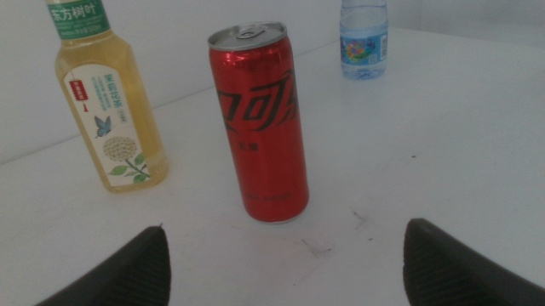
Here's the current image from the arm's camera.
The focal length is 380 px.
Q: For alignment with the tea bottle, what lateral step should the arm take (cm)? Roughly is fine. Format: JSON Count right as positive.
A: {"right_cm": -14}
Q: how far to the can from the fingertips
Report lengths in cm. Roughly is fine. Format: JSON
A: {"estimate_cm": 15}
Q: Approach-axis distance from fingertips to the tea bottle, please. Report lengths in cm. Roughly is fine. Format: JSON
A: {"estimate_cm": 22}
